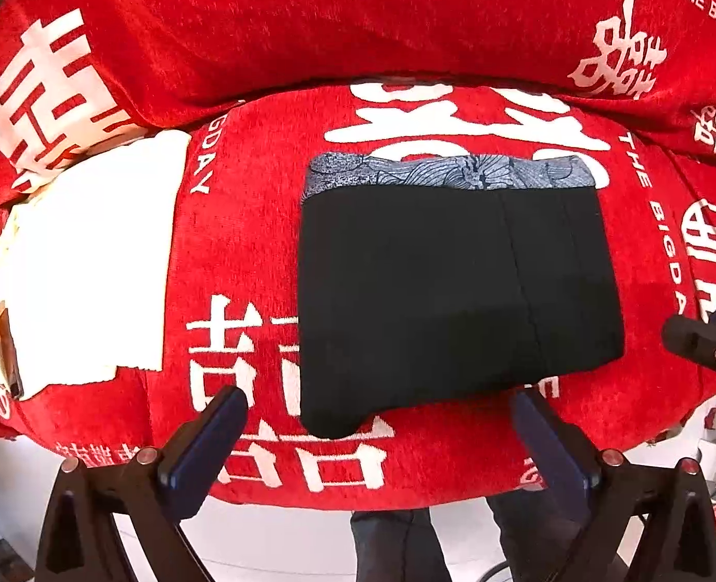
camera range to pixel (375, 45): 280 mm.
pixel (303, 41) to pixel (184, 493) dist: 385 mm.
depth of pixel (303, 41): 267 mm.
est. distance pixel (326, 120) to pixel (614, 347): 383 mm.
pixel (614, 347) depth from viewpoint: 202 mm.
line length pixel (619, 366) to pixel (344, 474): 321 mm.
